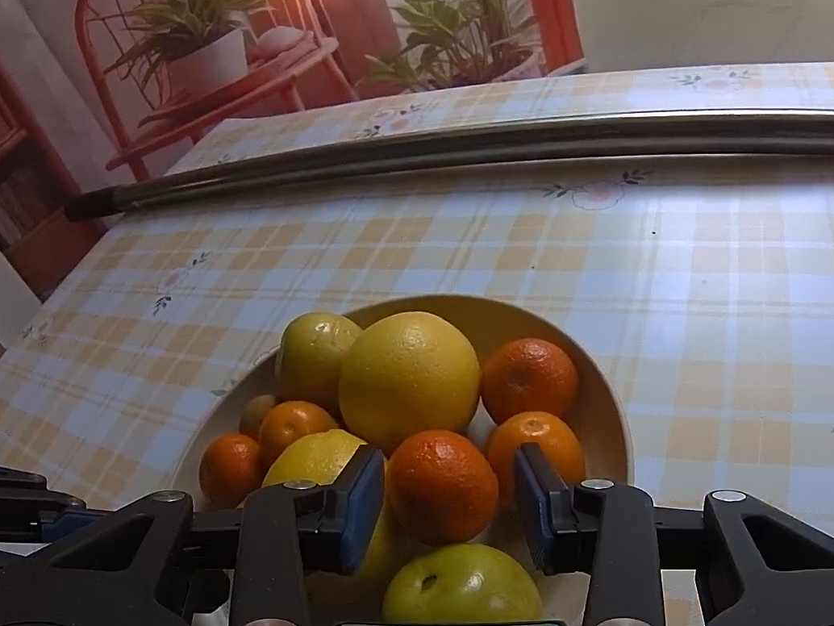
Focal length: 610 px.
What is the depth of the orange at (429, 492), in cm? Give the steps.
Real size ≈ 3.4 cm
Edges: (394, 511), (488, 463)
Apparent size = √((488 - 394)² + (511 - 463)²) = 106 px
Distance = focal length × real size / apparent size = 610 × 3.4 / 106 = 19.6 cm
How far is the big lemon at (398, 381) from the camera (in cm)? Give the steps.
Real size ≈ 5.6 cm
Edges: (339, 398), (477, 359)
Apparent size = √((477 - 339)² + (398 - 359)²) = 143 px
Distance = focal length × real size / apparent size = 610 × 5.6 / 143 = 23.9 cm
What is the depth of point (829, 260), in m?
0.254
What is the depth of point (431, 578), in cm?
16.7
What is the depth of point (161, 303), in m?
0.426
